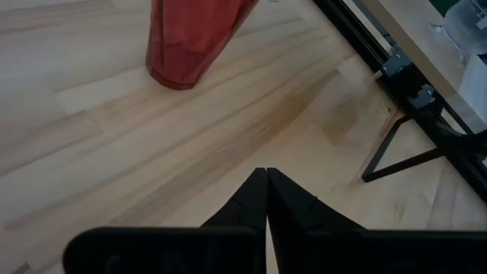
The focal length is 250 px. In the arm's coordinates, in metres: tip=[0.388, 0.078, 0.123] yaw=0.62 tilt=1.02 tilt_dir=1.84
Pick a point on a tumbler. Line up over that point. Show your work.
Tumbler: pixel (190, 38)
Going straight down, the gripper lands at: (181, 236)
Error right in the image ≈ -0.037 m (measured parallel to the ground, though from here the point appears right of the landing spot)
Error up in the image ≈ 0.142 m
Image right, in the arm's axes = (cos(yaw), sin(yaw)) = (cos(0.62), sin(0.62)) = (0.814, 0.581)
Image up, in the arm's axes = (-sin(yaw), cos(yaw)) = (-0.581, 0.814)
Move = error right · image right + error up · image up = -0.037 · (0.814, 0.581) + 0.142 · (-0.581, 0.814) = (-0.113, 0.094) m
Target = tip + move = (0.388, 0.078) + (-0.113, 0.094) = (0.275, 0.172) m
Distance to move = √((-0.113)² + 0.094²) = 0.147 m
Lined up already (within 0.02 m)? 0.147 ≥ 0.02, so no
